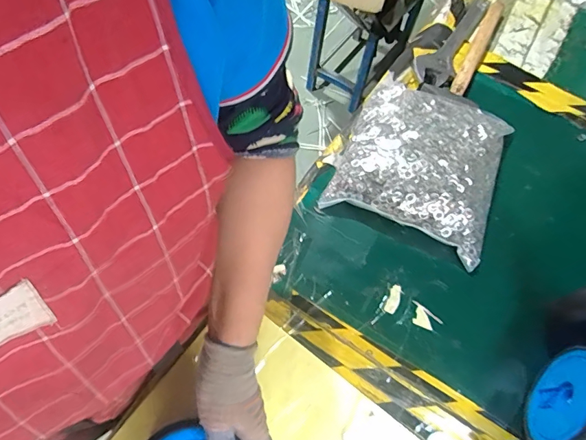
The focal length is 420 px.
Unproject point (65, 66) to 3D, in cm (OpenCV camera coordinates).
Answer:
(-9.1, -6.2, 16.2)

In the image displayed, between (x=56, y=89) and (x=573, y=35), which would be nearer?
(x=56, y=89)

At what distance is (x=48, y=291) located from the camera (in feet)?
0.689

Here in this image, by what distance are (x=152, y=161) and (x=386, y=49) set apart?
5.537 feet

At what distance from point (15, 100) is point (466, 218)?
0.568m

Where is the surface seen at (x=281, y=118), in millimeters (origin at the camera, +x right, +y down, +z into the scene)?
(-11, -88, 362)

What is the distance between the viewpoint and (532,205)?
2.152 feet

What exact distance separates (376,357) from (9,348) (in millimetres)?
434

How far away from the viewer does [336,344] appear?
21.59 inches

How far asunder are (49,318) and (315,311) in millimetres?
390

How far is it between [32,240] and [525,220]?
65.4 centimetres

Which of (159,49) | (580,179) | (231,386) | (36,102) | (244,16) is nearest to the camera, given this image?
(36,102)

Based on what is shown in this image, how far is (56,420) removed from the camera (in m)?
0.275

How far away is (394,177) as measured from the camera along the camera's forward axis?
60.4 centimetres

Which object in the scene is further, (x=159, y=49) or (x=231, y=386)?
(x=231, y=386)

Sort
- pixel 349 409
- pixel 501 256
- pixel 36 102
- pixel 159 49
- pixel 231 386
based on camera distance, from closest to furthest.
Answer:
pixel 36 102 < pixel 159 49 < pixel 231 386 < pixel 349 409 < pixel 501 256

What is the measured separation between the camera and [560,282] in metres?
0.591

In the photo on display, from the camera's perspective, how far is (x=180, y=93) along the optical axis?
0.708ft

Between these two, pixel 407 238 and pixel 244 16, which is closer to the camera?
pixel 244 16

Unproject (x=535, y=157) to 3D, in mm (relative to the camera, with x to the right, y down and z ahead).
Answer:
(392, -101, 701)

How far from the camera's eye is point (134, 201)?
0.225 m

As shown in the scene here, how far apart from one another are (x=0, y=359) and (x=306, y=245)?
428mm

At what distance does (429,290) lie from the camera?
59.2 cm
